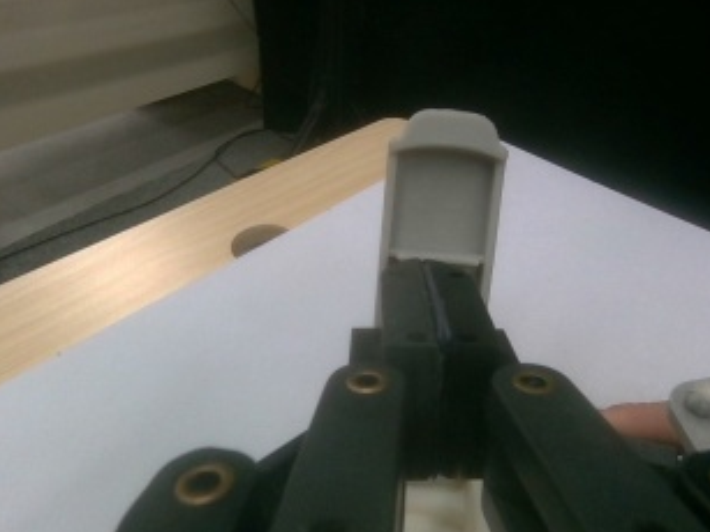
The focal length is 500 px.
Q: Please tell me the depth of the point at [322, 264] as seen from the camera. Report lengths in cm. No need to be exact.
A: 34 centimetres from the camera.
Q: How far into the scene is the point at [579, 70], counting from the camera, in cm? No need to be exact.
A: I'd say 83 centimetres.
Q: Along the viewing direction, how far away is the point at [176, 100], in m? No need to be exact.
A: That's 1.96 metres.
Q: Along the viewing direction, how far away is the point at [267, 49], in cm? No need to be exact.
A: I'd estimate 146 centimetres.
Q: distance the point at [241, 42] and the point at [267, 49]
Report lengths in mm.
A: approx 148 millimetres
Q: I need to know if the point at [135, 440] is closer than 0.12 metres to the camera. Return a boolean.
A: False
